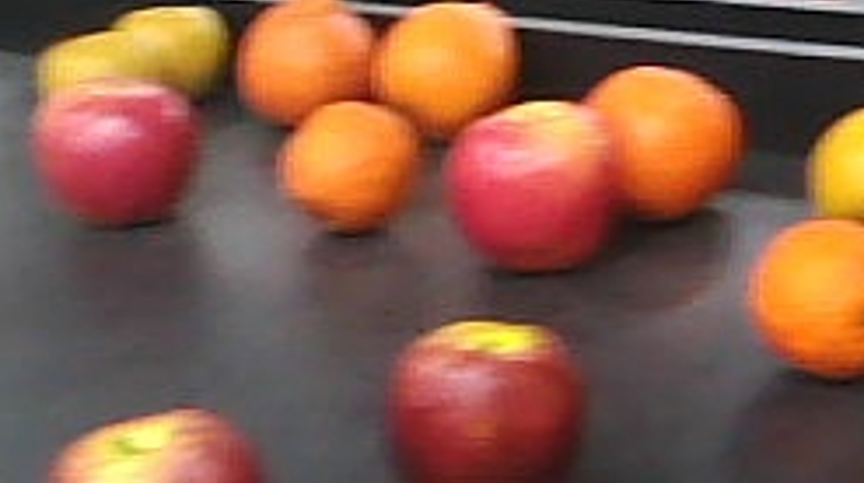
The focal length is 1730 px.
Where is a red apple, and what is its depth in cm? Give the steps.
Location: (533, 194)
Endpoints: (448, 203), (613, 173)
Apparent size = √((613 − 448)² + (203 − 173)²) = 168 px
Actual size ≈ 9.1 cm
Depth = focal length × actual size / apparent size = 1730 × 9.1 / 168 = 93.7 cm
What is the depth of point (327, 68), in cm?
122.5
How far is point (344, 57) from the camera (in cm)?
123.3
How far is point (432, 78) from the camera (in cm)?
116.2
